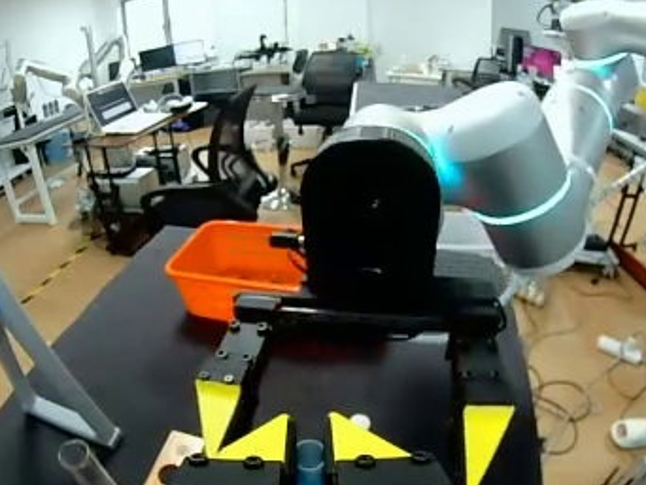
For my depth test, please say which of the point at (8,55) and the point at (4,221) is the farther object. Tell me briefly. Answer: The point at (8,55) is the farther one.
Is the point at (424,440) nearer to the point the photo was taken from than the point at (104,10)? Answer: Yes
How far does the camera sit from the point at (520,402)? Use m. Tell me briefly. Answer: 0.43m from the camera.
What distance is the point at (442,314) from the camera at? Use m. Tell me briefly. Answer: That's 0.19m.
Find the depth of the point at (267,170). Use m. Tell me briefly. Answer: Somewhere near 3.16m.
